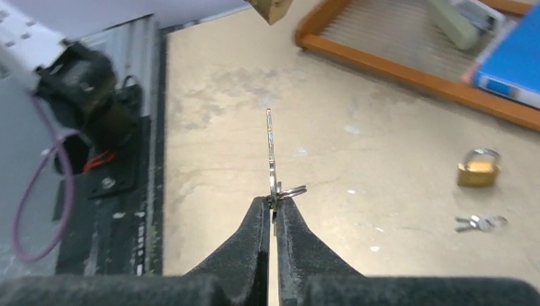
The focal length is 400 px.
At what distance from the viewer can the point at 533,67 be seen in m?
0.437

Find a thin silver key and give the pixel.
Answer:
[269,152]

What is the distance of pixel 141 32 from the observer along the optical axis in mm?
742

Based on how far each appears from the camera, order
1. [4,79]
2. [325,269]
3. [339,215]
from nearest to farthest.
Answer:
[325,269] < [339,215] < [4,79]

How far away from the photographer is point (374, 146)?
47.4cm

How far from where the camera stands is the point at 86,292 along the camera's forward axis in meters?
0.034

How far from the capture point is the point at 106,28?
776 millimetres

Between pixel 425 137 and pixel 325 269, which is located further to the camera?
pixel 425 137

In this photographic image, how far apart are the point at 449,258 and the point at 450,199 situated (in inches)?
2.56

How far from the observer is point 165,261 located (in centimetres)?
45.5

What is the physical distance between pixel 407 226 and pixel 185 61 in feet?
1.457

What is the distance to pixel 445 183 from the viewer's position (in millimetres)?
424

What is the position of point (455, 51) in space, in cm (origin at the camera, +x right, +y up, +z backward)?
(23.8, 13.0, -51.0)

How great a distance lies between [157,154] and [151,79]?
0.518ft

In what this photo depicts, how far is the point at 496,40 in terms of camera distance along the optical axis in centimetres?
48.2

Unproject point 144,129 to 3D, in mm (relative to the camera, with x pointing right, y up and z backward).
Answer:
(-180, 33, -582)

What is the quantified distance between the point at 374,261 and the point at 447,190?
0.111 metres
